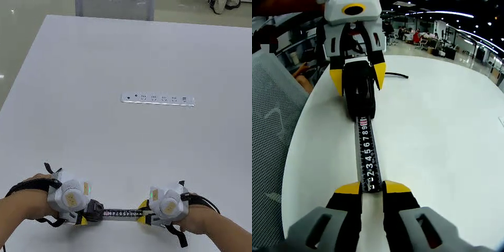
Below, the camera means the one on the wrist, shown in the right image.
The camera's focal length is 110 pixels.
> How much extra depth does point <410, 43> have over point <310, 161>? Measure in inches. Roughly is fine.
approximately 153 inches
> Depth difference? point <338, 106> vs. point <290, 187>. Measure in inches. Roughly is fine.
approximately 4 inches
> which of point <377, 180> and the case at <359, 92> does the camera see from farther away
the case at <359, 92>
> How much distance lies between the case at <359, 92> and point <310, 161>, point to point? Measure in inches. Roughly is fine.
approximately 5 inches
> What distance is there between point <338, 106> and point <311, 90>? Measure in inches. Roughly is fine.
approximately 30 inches
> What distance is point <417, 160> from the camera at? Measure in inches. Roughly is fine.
approximately 6 inches
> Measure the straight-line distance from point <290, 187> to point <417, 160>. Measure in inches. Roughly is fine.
approximately 8 inches
